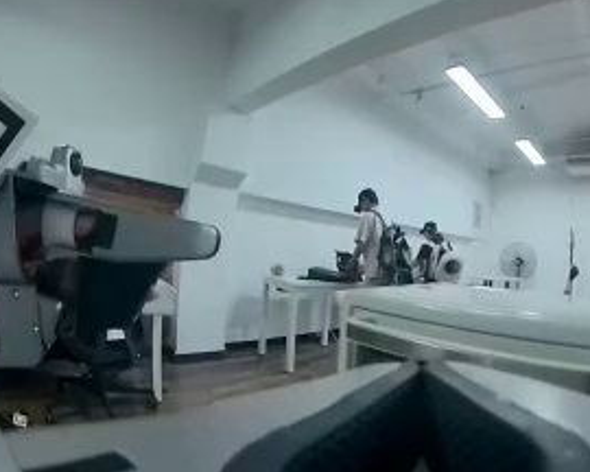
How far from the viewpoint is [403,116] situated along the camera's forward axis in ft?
13.876

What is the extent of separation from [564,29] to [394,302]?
3637mm

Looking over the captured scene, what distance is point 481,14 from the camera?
41.05 inches

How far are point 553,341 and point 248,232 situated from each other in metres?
3.176

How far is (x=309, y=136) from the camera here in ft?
11.582

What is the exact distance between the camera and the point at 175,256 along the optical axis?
22.0 centimetres

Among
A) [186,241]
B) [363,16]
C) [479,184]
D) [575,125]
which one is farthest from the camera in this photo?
[479,184]

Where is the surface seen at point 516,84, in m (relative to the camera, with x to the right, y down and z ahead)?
(2.720, -1.987, 3.267)

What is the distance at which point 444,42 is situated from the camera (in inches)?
114.16

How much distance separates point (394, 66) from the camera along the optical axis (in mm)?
3450

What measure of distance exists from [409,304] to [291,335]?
102.74 inches

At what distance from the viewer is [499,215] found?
213.18 inches

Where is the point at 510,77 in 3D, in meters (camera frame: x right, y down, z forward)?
(2.542, -2.005, 3.174)

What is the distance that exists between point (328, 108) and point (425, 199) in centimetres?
203.8

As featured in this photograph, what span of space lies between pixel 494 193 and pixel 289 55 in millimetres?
5256

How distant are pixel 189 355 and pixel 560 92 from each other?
522.4 centimetres

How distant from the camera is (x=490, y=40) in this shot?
2675 millimetres

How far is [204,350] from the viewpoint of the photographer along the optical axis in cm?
299.5

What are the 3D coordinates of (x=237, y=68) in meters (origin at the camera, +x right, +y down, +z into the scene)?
(-0.553, -1.354, 2.684)

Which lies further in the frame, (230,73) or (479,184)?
(479,184)

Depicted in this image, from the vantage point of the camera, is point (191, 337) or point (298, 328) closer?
point (191, 337)

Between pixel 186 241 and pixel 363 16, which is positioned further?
pixel 363 16

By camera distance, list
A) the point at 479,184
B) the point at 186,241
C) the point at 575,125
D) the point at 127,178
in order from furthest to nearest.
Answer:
the point at 479,184 → the point at 575,125 → the point at 127,178 → the point at 186,241
